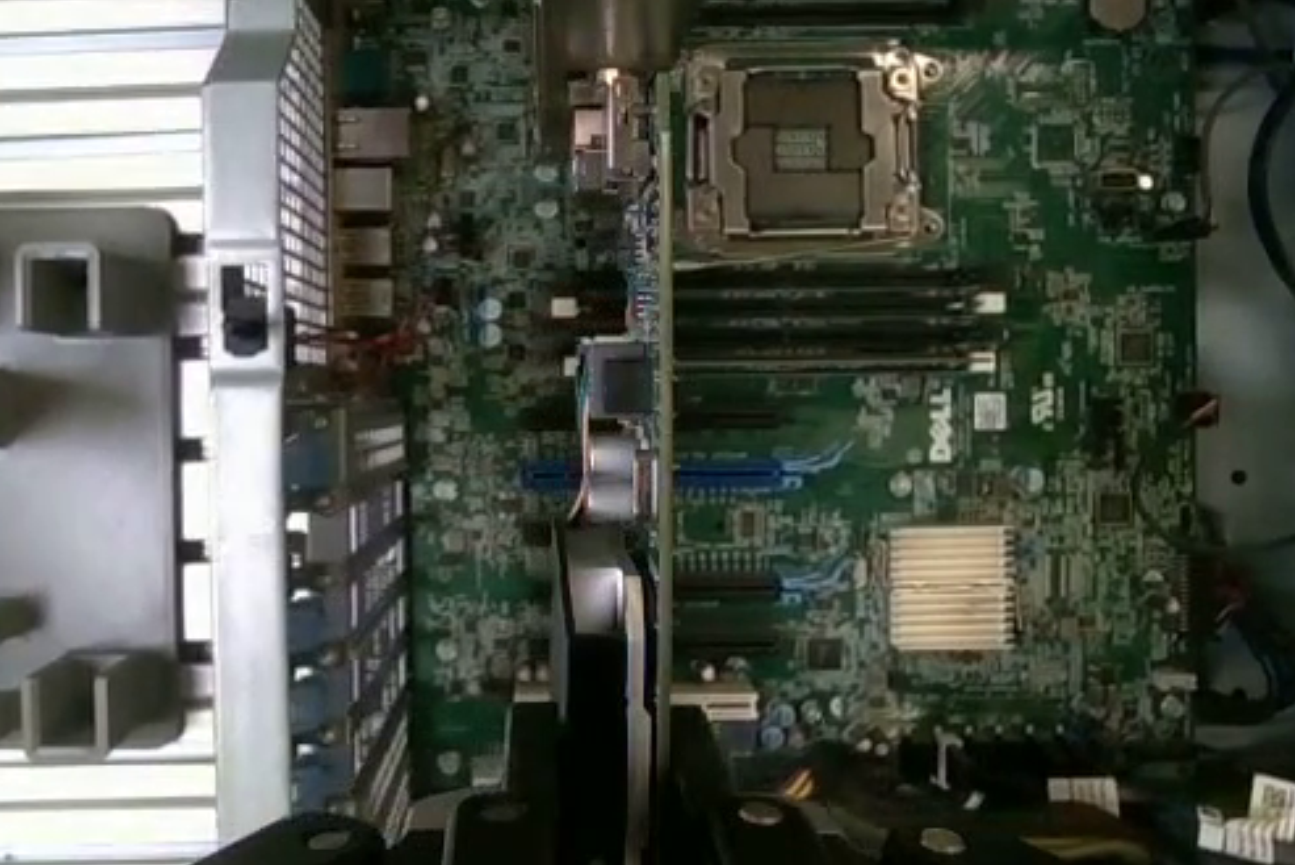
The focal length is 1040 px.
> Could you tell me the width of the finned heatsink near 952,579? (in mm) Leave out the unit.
44
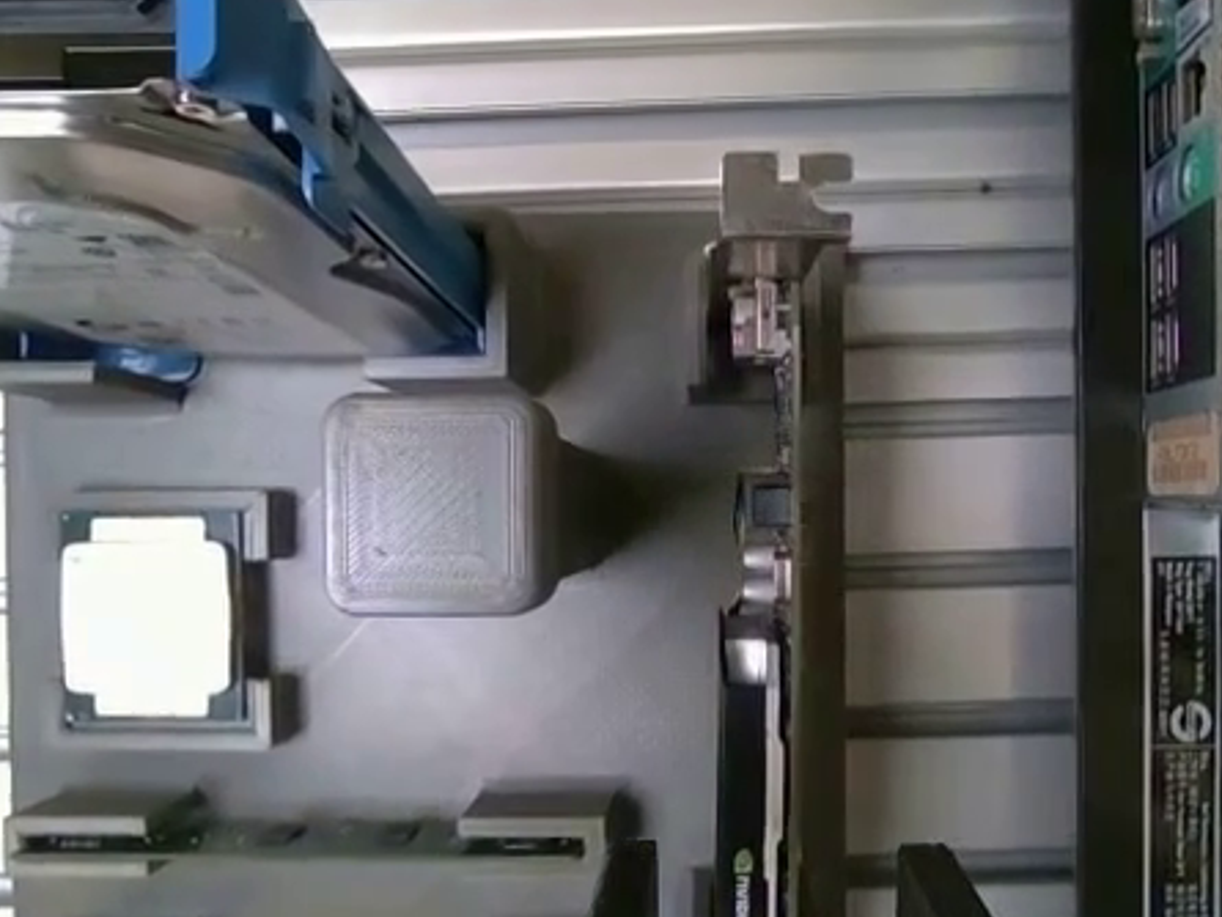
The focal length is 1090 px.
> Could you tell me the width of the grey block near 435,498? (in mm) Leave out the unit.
30
